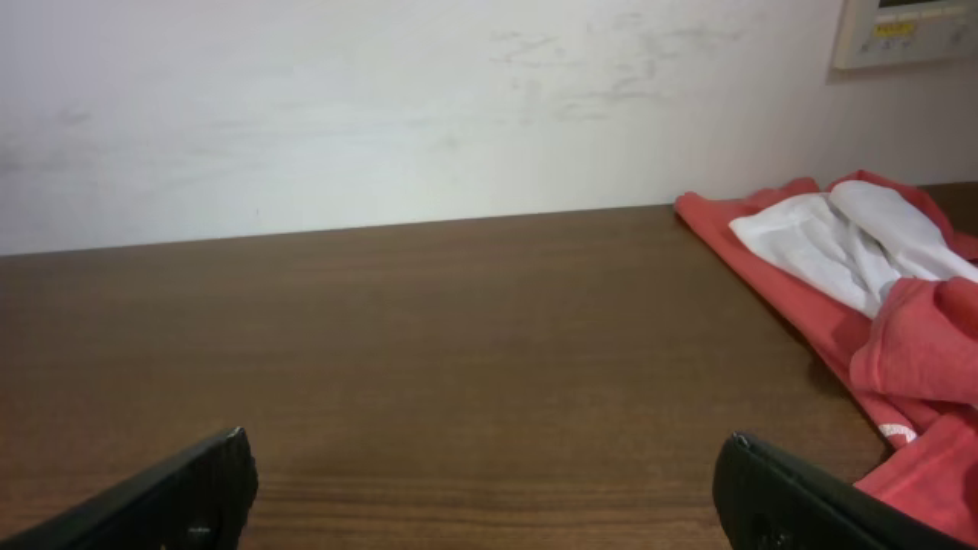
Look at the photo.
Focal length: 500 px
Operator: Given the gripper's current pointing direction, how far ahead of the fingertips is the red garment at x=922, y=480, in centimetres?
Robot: 12.0 cm.
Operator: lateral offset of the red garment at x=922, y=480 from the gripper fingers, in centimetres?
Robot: 23.0 cm to the right.
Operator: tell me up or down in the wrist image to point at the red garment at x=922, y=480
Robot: Down.
